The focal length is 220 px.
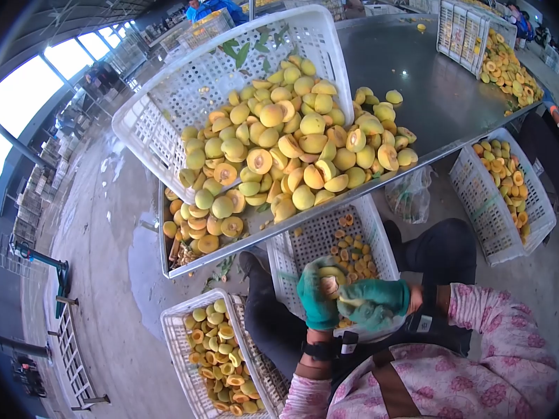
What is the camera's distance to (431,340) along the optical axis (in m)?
0.325

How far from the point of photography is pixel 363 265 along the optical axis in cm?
77.0

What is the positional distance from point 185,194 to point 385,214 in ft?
2.510

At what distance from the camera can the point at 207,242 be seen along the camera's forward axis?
22.10 inches

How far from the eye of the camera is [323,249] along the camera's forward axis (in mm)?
861

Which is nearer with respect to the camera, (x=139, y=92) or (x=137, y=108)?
(x=139, y=92)

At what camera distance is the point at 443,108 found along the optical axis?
81.8 centimetres

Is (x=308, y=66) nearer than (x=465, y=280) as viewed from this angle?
No

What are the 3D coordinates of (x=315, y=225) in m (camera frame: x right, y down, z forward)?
(0.156, 0.069, 0.922)

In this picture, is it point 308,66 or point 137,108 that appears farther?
point 308,66

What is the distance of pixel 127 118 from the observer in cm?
37.9

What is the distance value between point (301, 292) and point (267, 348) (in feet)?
0.767

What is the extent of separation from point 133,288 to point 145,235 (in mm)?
387

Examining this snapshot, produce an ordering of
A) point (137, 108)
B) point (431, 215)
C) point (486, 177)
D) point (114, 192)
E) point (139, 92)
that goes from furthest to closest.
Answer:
point (114, 192) → point (431, 215) → point (486, 177) → point (137, 108) → point (139, 92)

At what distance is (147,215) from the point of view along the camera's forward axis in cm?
134.8

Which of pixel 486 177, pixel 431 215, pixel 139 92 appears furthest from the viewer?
pixel 431 215

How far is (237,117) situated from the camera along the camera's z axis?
562mm

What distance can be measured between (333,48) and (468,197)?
836mm

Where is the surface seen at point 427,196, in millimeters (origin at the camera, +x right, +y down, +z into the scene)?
(639, -61, 773)

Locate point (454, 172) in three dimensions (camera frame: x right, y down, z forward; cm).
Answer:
(80.4, -18.1, 73.5)

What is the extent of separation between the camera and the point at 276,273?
64.1cm

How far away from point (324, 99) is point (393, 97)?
12.08 inches

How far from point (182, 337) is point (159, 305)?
17.62 inches
